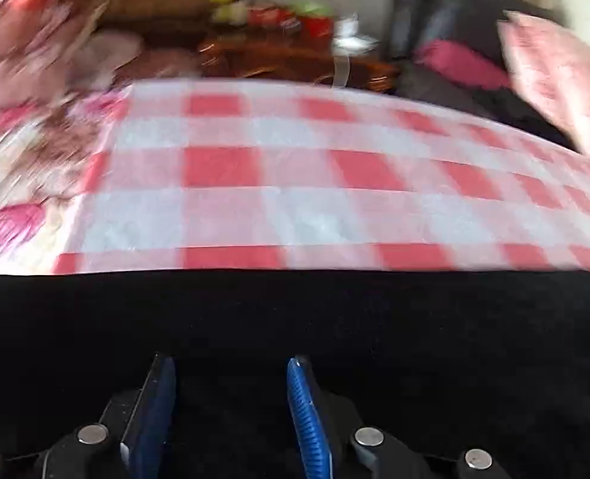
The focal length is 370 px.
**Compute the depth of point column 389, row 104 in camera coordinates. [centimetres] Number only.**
49.7

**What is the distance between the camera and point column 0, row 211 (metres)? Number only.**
0.515

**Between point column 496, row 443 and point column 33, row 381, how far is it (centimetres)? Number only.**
25.2

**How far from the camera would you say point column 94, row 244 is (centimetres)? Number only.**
22.8

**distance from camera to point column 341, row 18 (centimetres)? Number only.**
130.2

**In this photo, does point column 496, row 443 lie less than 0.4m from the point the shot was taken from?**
Yes.

